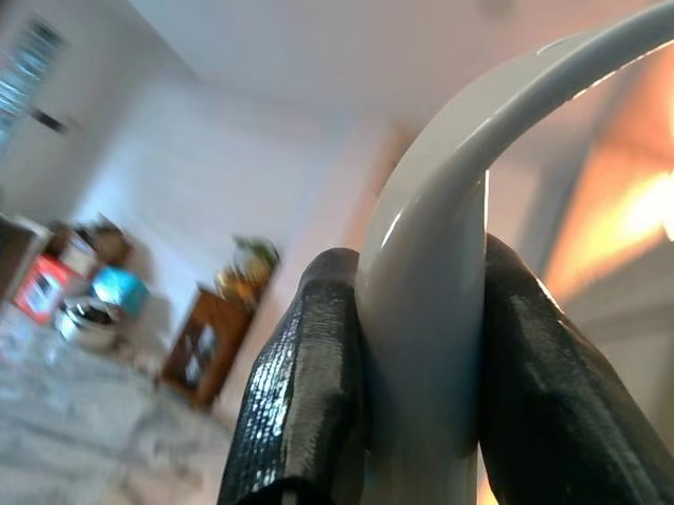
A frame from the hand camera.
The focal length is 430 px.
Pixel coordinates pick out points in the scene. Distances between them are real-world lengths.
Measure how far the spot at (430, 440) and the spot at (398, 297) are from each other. Approx. 1.0 inches
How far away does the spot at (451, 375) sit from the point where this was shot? Approx. 2.6 inches
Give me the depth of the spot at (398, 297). Approx. 2.5 inches
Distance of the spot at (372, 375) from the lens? Approx. 2.6 inches
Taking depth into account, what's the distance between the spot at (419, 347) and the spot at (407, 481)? Approx. 1.0 inches
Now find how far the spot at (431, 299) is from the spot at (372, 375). Approx. 0.6 inches
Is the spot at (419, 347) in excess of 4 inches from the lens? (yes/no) No
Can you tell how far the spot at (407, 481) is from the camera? Approx. 2.9 inches
